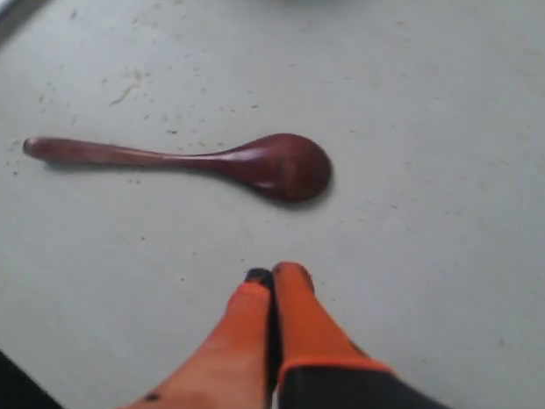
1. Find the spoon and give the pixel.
(190, 158)
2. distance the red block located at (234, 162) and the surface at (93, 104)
not in this picture
